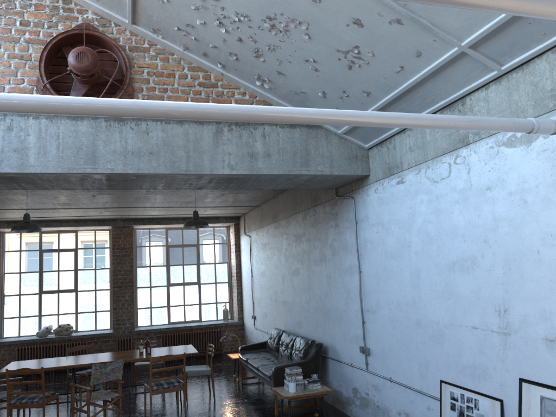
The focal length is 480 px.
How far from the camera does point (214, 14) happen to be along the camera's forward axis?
4960 millimetres

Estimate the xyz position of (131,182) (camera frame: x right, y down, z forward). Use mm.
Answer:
(-1861, -328, 6125)

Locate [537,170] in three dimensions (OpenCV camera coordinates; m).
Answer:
(2.06, -0.30, 3.82)

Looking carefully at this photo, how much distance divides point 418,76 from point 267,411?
5671 mm

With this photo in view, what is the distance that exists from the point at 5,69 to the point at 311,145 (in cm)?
370

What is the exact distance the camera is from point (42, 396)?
7132 mm

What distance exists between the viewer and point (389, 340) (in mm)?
6072

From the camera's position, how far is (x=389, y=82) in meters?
4.92

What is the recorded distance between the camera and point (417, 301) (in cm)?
546

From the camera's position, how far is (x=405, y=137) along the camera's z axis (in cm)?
564

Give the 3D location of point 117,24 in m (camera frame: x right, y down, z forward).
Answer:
(-1.96, -2.25, 5.89)

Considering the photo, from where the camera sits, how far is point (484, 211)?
440 cm

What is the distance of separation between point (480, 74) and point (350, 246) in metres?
3.40

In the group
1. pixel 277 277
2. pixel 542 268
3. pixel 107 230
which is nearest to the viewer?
pixel 542 268

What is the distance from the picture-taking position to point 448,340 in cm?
492

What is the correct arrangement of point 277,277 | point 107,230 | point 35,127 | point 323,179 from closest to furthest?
point 35,127
point 323,179
point 277,277
point 107,230

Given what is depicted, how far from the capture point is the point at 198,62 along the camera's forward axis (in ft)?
19.7

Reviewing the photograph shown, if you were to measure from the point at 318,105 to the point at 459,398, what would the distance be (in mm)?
3595

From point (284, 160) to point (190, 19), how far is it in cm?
200

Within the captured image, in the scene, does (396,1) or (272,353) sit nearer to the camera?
(396,1)

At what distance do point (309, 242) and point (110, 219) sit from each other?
694 centimetres

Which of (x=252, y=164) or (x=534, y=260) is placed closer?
(x=534, y=260)

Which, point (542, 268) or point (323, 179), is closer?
point (542, 268)
